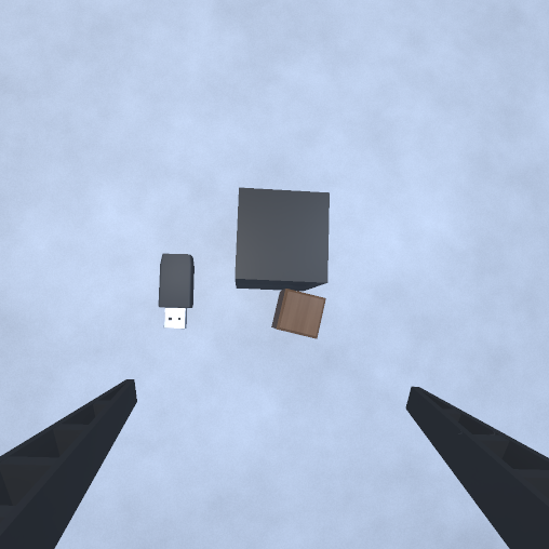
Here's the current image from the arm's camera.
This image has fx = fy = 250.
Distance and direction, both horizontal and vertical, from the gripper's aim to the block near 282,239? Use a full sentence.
To center the block near 282,239 on the tool axis, the gripper moves 6 millimetres to the right and 55 millimetres up.
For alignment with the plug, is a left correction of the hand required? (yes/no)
Yes.
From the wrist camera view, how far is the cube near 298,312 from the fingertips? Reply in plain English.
Straight-line range from the fingertips to the cube near 298,312: 48 millimetres.
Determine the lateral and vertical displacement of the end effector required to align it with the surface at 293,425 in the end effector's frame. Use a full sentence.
To aim the arm at the surface at 293,425, jog it 17 millimetres to the right and 53 millimetres down.
